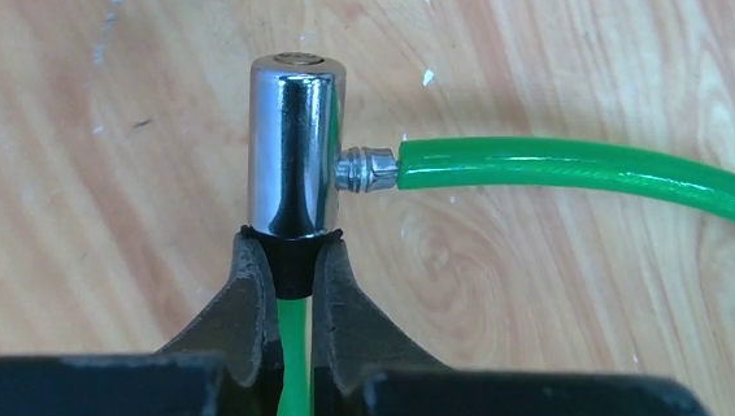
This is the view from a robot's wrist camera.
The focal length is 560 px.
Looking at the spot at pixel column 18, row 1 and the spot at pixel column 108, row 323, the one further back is the spot at pixel column 108, row 323.
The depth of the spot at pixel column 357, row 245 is nineteen centimetres.
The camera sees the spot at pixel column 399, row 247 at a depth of nineteen centimetres.
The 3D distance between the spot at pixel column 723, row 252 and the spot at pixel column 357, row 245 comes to eleven centimetres.
